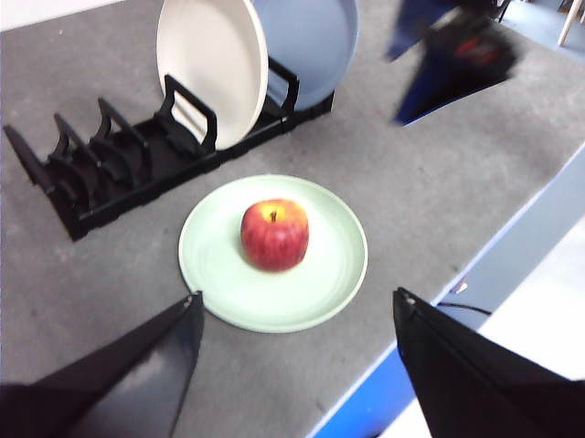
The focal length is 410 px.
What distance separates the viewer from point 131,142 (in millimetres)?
535

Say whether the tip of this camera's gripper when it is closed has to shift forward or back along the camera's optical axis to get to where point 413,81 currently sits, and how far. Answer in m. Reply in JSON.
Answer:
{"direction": "forward", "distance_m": 0.224}

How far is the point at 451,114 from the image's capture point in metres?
0.653

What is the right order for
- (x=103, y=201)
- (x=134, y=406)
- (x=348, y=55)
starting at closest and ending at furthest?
(x=134, y=406) → (x=103, y=201) → (x=348, y=55)

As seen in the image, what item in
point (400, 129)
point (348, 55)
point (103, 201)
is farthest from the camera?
point (400, 129)

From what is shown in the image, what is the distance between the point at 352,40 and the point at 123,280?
38.9 cm

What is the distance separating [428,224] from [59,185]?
17.06 inches

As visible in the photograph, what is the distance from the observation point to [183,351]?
0.111m

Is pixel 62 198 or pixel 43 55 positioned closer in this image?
pixel 62 198

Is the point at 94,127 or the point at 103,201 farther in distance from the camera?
the point at 94,127

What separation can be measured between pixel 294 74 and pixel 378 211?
211 millimetres

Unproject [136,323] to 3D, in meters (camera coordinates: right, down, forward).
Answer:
(-0.156, 0.100, 0.399)

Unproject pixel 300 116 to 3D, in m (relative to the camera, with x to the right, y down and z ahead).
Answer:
(0.001, -0.147, 0.591)

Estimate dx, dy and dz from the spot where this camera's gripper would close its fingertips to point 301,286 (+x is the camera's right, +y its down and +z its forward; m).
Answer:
(0.002, 0.043, 0.302)

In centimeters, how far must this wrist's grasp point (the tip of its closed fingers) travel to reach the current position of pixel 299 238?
27.2

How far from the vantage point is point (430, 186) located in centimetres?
55.1

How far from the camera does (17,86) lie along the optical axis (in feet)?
1.980

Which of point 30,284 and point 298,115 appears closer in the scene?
point 30,284

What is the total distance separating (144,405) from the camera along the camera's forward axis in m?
0.091

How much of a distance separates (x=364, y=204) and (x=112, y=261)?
29.6cm

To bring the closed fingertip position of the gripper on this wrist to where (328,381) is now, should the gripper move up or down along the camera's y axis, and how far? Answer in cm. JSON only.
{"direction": "down", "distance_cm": 12.2}

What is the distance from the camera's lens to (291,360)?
15.30 inches

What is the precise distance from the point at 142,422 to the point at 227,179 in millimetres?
450

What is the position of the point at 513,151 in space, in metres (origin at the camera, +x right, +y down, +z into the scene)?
(0.314, -0.101, 0.613)

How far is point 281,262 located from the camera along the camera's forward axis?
1.339 ft

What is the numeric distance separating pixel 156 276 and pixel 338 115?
1.177ft

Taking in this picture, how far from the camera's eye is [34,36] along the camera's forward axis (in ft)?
2.255
